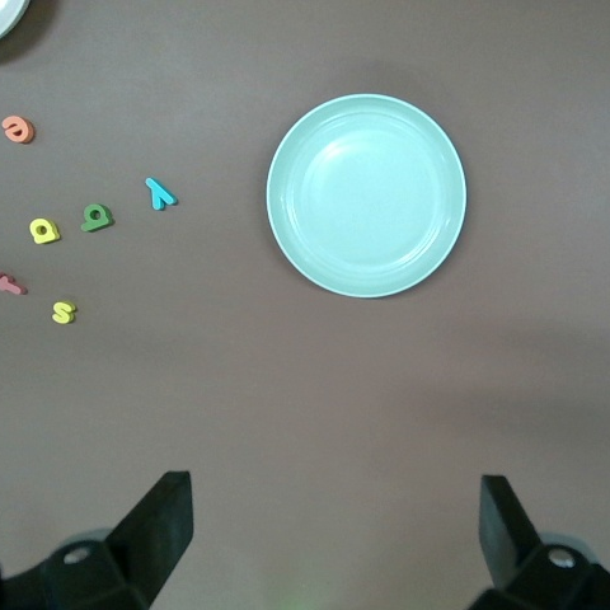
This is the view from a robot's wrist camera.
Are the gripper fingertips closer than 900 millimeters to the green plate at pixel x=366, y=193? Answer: yes
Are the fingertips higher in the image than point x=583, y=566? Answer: yes
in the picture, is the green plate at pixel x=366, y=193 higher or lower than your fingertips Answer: higher
